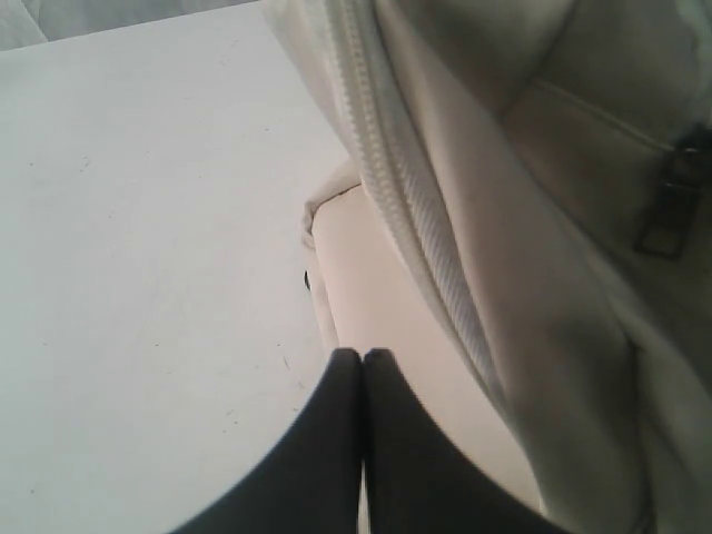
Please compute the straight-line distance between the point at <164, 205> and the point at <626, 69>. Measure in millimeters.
343 mm
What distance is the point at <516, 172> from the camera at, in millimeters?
109 mm
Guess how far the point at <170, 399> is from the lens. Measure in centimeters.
27.1 cm
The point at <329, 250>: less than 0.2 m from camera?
No
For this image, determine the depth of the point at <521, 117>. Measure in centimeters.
12.6 cm
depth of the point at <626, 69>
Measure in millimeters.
119 mm
